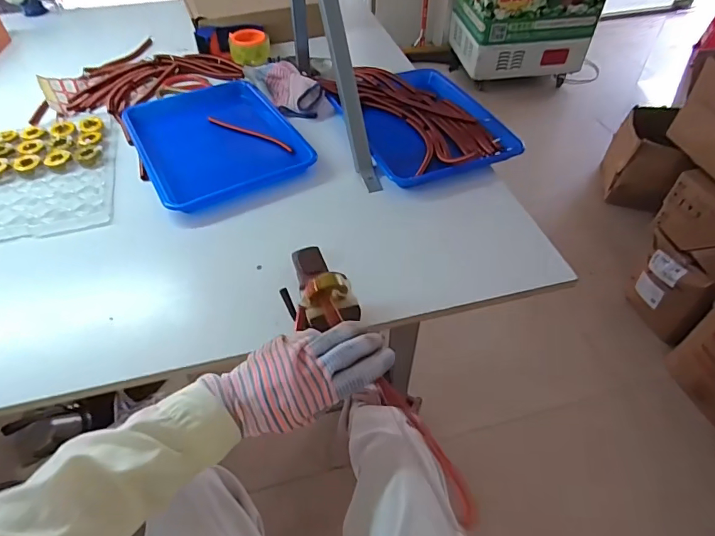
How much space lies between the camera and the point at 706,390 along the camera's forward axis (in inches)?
45.72

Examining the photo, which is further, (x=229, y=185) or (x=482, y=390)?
(x=482, y=390)

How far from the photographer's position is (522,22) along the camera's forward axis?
2.081m

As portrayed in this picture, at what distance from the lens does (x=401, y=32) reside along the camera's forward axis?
2533mm

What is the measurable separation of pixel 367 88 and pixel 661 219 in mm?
1242

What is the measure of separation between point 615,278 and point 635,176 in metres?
0.444

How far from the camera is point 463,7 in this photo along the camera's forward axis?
7.342ft

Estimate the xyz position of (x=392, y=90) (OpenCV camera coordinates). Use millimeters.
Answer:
(68, -338, 853)

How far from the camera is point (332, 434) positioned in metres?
1.100

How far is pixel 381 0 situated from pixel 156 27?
1.555 meters

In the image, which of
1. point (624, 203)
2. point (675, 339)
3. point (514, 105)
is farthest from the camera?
point (514, 105)

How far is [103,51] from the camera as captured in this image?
120.3 cm

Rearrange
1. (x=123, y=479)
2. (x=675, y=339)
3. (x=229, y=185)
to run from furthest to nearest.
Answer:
(x=675, y=339), (x=229, y=185), (x=123, y=479)

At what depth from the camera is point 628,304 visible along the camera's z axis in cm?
136.6

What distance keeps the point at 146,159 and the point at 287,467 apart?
788 millimetres

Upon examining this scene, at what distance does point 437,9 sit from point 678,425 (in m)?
2.378

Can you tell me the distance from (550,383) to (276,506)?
32.07 inches

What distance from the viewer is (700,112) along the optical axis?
1402 mm

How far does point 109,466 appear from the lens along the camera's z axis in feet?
0.991

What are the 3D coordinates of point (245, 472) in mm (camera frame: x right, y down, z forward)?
(-275, 503, 1102)

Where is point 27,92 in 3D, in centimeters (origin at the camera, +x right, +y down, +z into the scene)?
(-73.3, -39.0, 99.4)

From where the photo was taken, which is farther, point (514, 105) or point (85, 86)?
point (514, 105)

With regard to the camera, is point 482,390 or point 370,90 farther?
point 482,390
